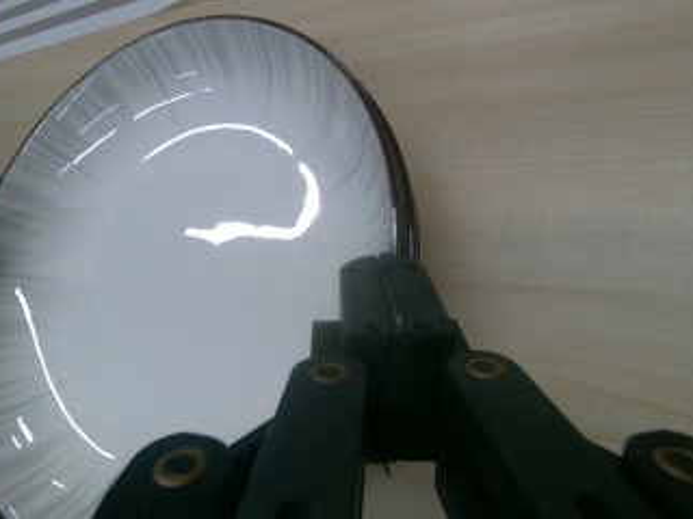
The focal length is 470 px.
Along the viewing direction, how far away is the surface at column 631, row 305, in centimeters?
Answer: 13.7 cm
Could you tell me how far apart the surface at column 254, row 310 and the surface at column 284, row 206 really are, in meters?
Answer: 0.042 m
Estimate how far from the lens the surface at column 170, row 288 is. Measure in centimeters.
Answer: 20.0 cm
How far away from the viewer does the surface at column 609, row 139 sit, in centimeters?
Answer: 15.1 cm
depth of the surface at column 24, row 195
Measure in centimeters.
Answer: 20.4 cm
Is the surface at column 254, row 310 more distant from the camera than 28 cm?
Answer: nope
